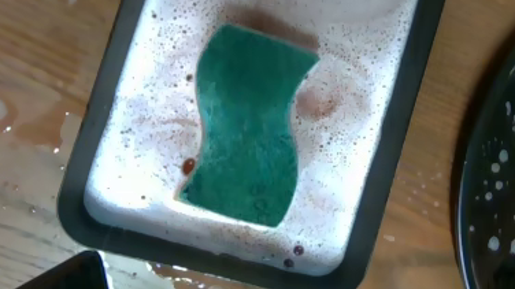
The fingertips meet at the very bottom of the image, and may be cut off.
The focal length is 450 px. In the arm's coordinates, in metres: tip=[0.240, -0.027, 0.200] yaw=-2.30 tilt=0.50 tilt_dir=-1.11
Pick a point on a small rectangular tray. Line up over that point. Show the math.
Small rectangular tray: at (123, 217)
Spot straight below the gripper: (237, 173)
Error right in the image ≈ -0.070 m
Error up in the image ≈ -0.029 m
Image right, in the arm's axes = (cos(yaw), sin(yaw)) = (cos(-2.30), sin(-2.30)) = (-0.666, -0.746)
Image up, in the arm's axes = (-sin(yaw), cos(yaw)) = (0.746, -0.666)
Move = error right · image right + error up · image up = -0.070 · (-0.666, -0.746) + (-0.029) · (0.746, -0.666) = (0.025, 0.072) m
Target = tip + move = (0.240, -0.027) + (0.025, 0.072) = (0.265, 0.045) m
Distance to move = √(0.025² + 0.072²) = 0.076 m
Lined up already (within 0.02 m)? 0.076 ≥ 0.02, so no
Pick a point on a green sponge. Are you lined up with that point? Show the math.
Green sponge: at (255, 69)
Spot straight below the gripper: (237, 173)
Error right in the image ≈ 0.010 m
Error up in the image ≈ 0.065 m
Image right, in the arm's axes = (cos(yaw), sin(yaw)) = (cos(-2.30), sin(-2.30)) = (-0.666, -0.746)
Image up, in the arm's axes = (-sin(yaw), cos(yaw)) = (0.746, -0.666)
Move = error right · image right + error up · image up = 0.010 · (-0.666, -0.746) + 0.065 · (0.746, -0.666) = (0.042, -0.051) m
Target = tip + move = (0.240, -0.027) + (0.042, -0.051) = (0.282, -0.078) m
Distance to move = √(0.042² + (-0.051)²) = 0.066 m
Lined up (within 0.02 m)? 0.066 ≥ 0.02, so no
